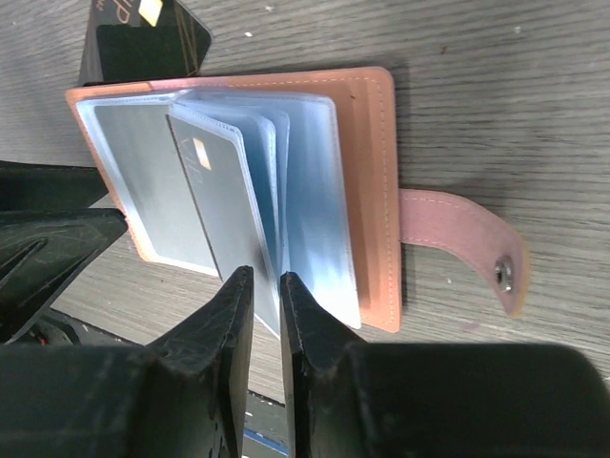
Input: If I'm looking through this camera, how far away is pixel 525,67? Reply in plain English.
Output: Approximately 106mm.
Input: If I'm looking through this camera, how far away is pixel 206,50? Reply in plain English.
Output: Approximately 146mm.
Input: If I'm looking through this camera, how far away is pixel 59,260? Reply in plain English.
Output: Approximately 183mm.
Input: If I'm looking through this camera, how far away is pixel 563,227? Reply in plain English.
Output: Approximately 125mm.
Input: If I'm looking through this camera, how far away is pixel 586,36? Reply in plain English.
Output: Approximately 98mm.
